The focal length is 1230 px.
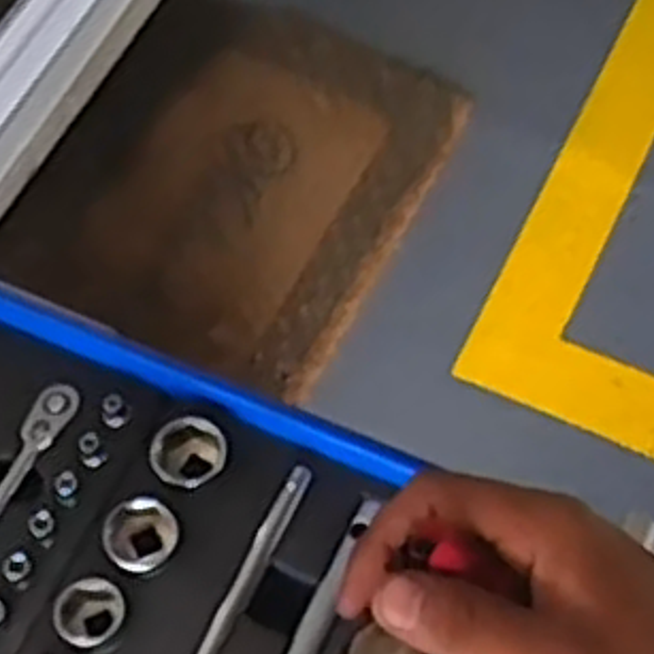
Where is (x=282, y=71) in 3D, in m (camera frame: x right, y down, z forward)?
(-0.055, -0.329, 1.671)

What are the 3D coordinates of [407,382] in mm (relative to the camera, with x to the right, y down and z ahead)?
(97, 66, 1474)

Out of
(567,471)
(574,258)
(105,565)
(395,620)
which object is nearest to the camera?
(395,620)

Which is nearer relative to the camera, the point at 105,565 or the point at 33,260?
the point at 105,565

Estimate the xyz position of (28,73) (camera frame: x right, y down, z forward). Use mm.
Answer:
(-364, -308, 1620)

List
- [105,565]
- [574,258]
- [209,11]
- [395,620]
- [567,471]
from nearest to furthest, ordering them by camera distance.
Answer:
[395,620] < [105,565] < [567,471] < [574,258] < [209,11]

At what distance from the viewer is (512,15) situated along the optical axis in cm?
196.2

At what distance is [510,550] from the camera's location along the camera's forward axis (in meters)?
0.375

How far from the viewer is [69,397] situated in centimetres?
52.5

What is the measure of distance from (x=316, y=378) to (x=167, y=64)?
495 millimetres

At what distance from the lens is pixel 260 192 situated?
1582 millimetres

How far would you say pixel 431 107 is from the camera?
162.3 centimetres

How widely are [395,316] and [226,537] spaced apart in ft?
3.394

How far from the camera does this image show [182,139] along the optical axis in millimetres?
1622

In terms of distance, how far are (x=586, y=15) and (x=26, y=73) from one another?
0.828 meters

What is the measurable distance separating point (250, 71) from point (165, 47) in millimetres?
122

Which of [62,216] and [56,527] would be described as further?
[62,216]

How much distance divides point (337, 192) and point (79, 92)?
0.356 meters

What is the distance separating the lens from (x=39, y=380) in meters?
0.529

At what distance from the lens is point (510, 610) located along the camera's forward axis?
1.184ft

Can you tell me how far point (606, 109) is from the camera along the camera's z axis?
5.126 ft

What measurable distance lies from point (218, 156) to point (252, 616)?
117.4cm

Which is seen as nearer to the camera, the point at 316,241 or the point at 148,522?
the point at 148,522
